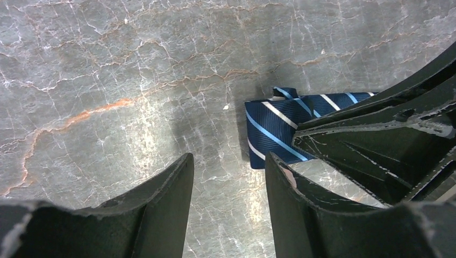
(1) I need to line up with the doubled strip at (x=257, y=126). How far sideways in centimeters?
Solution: Looks like 2.3 centimetres right.
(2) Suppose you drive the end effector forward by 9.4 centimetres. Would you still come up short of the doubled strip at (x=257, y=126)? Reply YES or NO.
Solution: NO
